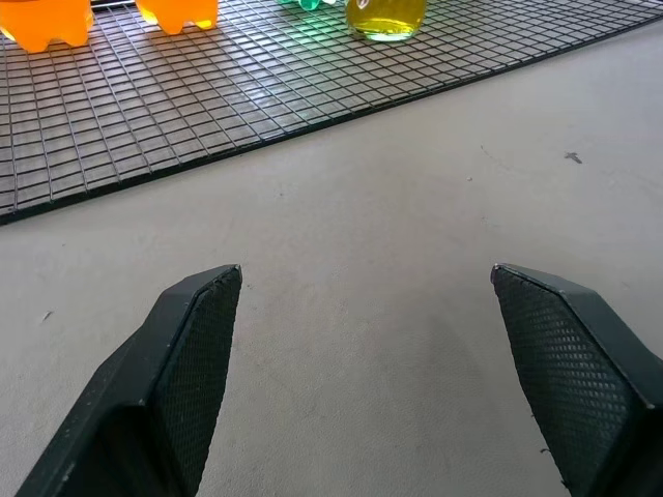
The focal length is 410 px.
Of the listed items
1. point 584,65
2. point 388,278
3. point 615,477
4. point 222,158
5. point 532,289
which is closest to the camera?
point 615,477

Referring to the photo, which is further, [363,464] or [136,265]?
[136,265]

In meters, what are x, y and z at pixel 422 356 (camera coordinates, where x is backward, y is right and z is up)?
(-0.124, 0.027, -0.032)

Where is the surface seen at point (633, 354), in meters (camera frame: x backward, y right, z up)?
(-0.062, 0.046, -0.016)

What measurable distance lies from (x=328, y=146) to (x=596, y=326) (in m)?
0.16

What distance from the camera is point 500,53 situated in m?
0.29

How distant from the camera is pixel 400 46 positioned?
0.985ft

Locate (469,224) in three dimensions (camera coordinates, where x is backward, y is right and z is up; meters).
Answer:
(-0.165, 0.055, 0.010)

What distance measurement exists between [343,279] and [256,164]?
0.08 meters

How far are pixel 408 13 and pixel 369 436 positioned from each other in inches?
11.29

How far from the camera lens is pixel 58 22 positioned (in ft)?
0.90

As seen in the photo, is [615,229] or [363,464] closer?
[363,464]

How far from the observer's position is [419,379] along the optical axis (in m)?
0.12

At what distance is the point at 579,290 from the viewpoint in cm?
7.6

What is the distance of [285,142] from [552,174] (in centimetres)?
13.0

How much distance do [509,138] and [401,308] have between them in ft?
0.42

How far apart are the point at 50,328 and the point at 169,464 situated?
9.5 centimetres

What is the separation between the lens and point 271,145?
21.0 cm

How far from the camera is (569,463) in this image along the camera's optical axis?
70mm

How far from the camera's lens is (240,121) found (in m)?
0.22

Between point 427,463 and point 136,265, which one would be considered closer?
point 427,463

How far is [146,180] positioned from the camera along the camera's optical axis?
0.19 metres

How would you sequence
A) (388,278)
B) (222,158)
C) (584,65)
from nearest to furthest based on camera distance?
1. (388,278)
2. (222,158)
3. (584,65)
